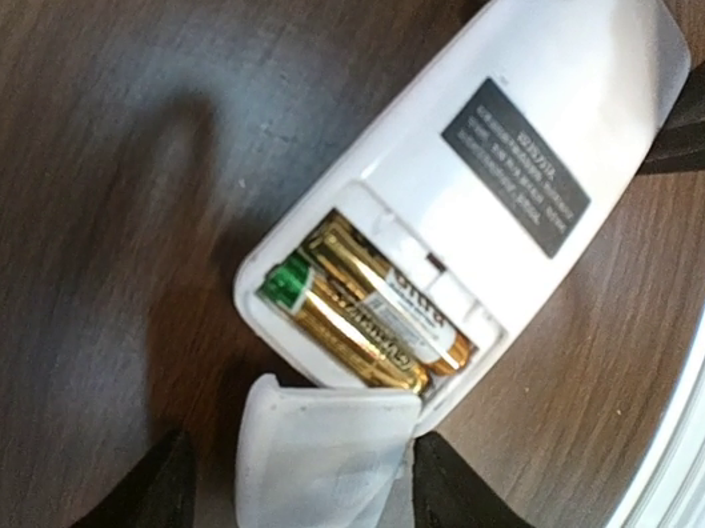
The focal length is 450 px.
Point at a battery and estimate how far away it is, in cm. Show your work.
Pixel: (336, 322)
Edge pixels: (329, 352), (366, 309)
Apparent span = sqrt((366 - 329)^2 + (352 - 309)^2) = 57 px
Physical span: about 1.1 cm
Distance from the camera = focal length * physical span / apparent span = 450 * 1.1 / 57 = 8.7 cm
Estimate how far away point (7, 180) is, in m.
0.089
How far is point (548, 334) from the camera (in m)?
0.105
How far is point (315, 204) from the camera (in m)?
0.082
